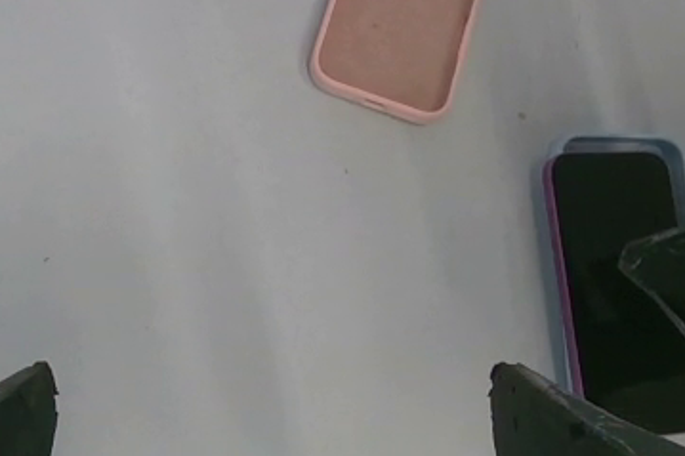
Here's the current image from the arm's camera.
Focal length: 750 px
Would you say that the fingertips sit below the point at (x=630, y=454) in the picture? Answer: no
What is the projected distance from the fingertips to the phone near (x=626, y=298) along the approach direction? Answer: 158 millimeters
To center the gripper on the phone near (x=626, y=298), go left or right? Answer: right
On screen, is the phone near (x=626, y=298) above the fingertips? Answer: yes
